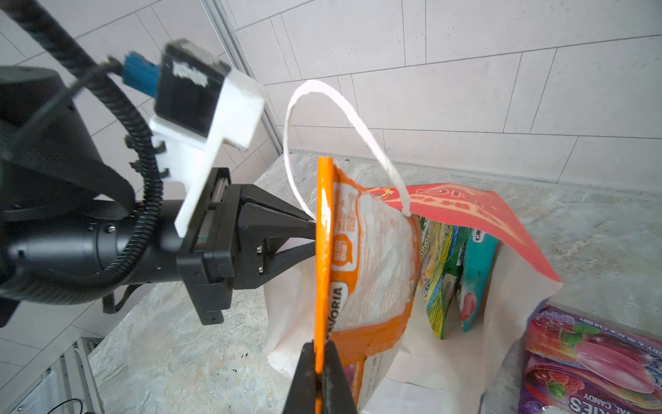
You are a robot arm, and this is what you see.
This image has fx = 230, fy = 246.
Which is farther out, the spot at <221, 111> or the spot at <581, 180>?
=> The spot at <581, 180>
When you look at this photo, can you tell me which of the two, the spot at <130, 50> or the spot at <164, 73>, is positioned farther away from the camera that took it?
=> The spot at <130, 50>
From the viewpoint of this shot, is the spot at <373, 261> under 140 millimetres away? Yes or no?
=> Yes
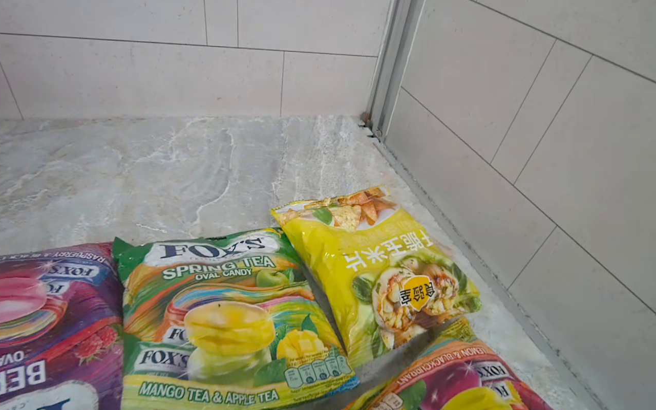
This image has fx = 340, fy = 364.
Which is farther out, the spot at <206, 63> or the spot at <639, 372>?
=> The spot at <206, 63>
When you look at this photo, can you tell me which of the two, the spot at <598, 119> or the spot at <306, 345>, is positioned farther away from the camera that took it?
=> The spot at <598, 119>
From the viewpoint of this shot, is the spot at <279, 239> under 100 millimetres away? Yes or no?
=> No
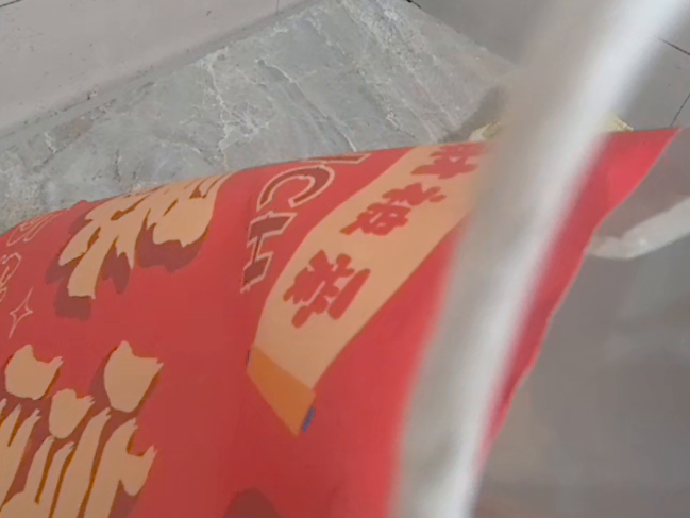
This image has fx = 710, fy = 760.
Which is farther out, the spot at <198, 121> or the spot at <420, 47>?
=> The spot at <420, 47>
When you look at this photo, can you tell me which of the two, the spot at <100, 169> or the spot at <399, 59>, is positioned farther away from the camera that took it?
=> The spot at <399, 59>
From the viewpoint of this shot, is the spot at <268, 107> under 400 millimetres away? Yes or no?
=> No
